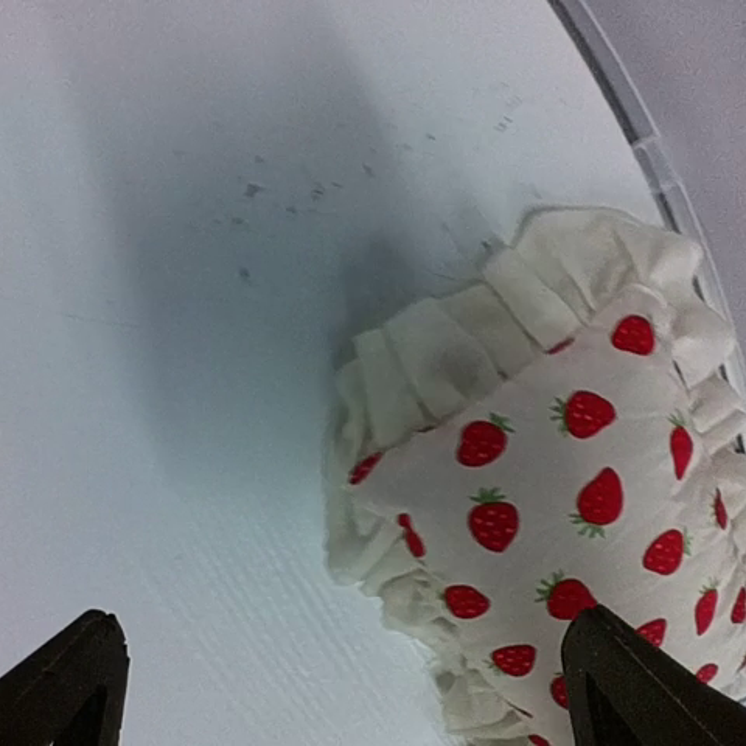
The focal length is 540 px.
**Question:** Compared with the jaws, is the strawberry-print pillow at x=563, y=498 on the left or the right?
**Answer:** right

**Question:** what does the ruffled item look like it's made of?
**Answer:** Fabric

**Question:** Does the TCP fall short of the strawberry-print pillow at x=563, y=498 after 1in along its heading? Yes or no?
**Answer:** yes

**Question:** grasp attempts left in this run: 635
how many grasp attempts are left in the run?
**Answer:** There are 635 grasp attempts left in this run.

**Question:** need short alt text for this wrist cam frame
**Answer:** Ruffled strawberry-print fabric item on white surface

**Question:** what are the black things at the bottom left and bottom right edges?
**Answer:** Gripper fingers

